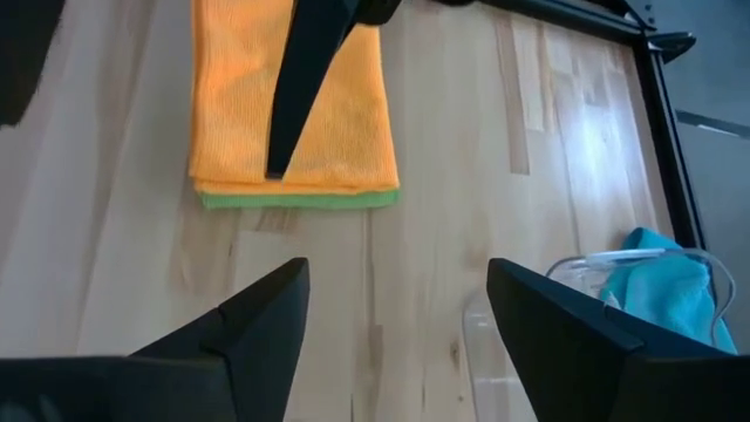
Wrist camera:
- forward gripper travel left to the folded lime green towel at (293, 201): 17.2 centimetres
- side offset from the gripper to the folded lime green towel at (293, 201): 7.1 centimetres left
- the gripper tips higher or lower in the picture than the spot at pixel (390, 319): higher
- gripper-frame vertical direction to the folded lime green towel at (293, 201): down
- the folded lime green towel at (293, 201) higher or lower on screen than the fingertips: higher
